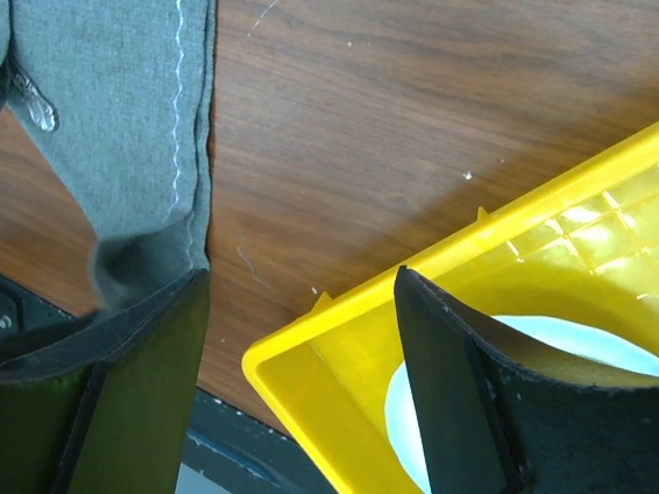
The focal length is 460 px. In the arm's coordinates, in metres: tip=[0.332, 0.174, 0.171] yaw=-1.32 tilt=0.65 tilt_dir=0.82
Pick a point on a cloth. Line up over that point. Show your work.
Cloth: at (84, 33)
Where the gripper would land: (398, 171)
Error right in the picture: about -0.240 m
Error up in the picture: about 0.085 m
Picture right, in the arm's axes = (cos(yaw), sin(yaw)) = (cos(-1.32), sin(-1.32)) = (0.248, -0.969)
Picture up, in the arm's axes = (-sin(yaw), cos(yaw)) = (0.969, 0.248)
Move = error right * picture right + error up * picture up = -0.240 * (0.248, -0.969) + 0.085 * (0.969, 0.248) = (0.023, 0.254) m
Target = tip + move = (0.332, 0.174) + (0.023, 0.254) = (0.355, 0.428) m
Distance to move = sqrt(0.023^2 + 0.254^2) = 0.255 m
Lined up already (within 0.02 m)? 0.255 >= 0.02, so no
